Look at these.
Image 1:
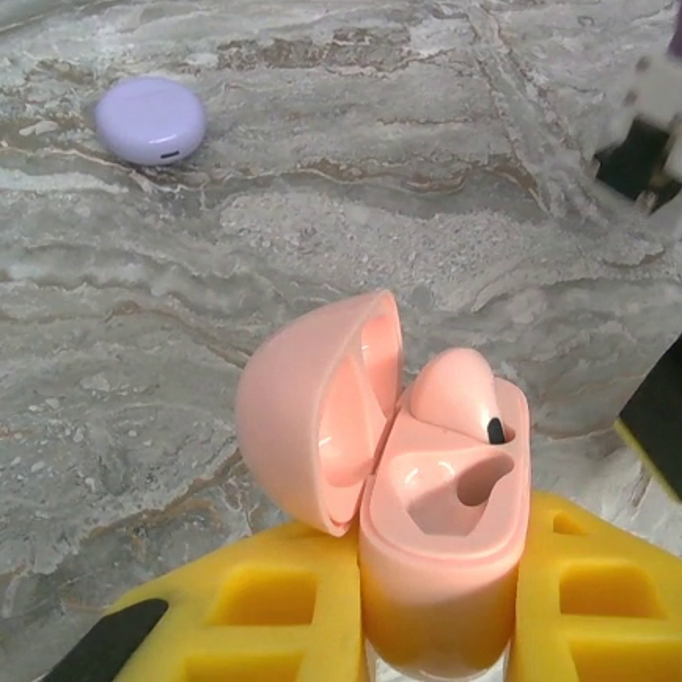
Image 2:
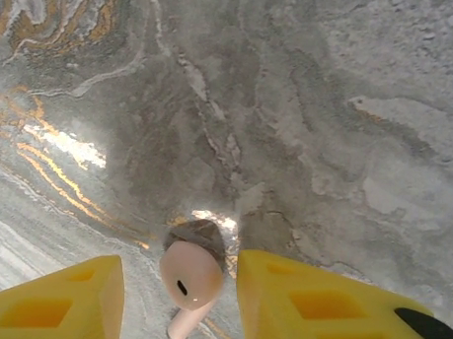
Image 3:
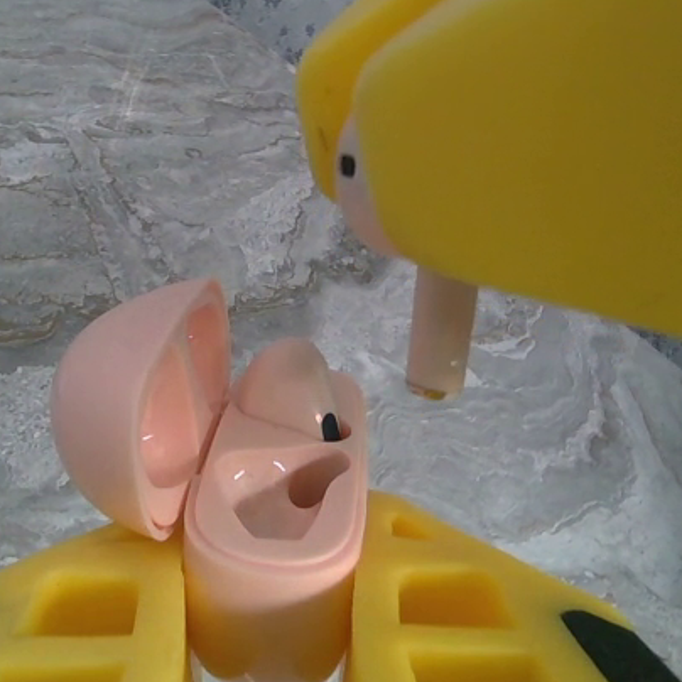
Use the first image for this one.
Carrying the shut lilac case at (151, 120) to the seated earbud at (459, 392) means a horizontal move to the right in the frame.
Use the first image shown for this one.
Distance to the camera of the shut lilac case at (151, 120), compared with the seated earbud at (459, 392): farther.
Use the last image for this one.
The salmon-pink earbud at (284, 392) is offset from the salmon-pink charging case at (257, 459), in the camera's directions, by 0.1 inches to the right, 0.3 inches up and 0.3 inches forward.
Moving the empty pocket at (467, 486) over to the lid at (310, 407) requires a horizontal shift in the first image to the left.
